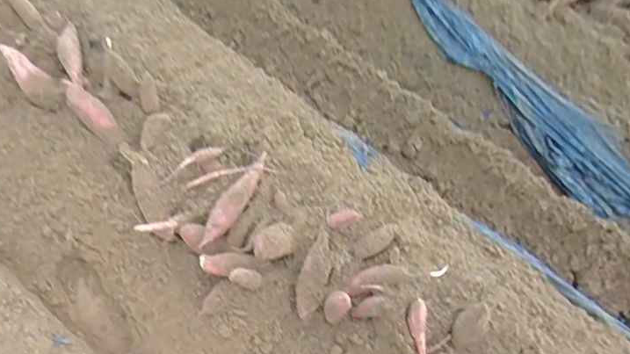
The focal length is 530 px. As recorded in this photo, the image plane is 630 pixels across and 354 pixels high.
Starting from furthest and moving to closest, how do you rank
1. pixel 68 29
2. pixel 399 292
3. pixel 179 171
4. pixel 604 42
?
pixel 604 42, pixel 68 29, pixel 179 171, pixel 399 292

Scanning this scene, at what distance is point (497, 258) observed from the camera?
1401mm

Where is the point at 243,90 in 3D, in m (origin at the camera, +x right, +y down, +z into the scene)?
(-0.219, -0.252, 1.623)

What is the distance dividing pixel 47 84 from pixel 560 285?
150.2 cm

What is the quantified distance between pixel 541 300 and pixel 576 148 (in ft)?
2.072

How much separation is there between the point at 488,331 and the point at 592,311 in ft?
1.330

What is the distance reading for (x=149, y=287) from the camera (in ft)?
4.344

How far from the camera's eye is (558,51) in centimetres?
188.7

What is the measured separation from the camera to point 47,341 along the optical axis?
46.47 inches

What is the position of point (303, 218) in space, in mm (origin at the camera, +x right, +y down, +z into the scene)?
(-33, 109, 1340)

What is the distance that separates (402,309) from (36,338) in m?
0.866

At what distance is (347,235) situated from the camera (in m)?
1.349

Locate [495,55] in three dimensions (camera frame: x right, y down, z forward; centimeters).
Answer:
(58.5, -38.7, 187.4)

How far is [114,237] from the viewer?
1346 mm

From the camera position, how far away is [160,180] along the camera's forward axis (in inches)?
53.59

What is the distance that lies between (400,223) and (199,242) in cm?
51.6

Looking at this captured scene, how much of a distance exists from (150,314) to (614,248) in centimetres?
127.8

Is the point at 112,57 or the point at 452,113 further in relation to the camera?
the point at 452,113

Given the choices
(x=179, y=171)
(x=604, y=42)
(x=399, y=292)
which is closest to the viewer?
(x=399, y=292)

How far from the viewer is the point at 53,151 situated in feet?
4.718

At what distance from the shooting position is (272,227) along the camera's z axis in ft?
4.141

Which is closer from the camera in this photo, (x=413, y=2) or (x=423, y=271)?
(x=423, y=271)

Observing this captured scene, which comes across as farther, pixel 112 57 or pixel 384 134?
pixel 384 134
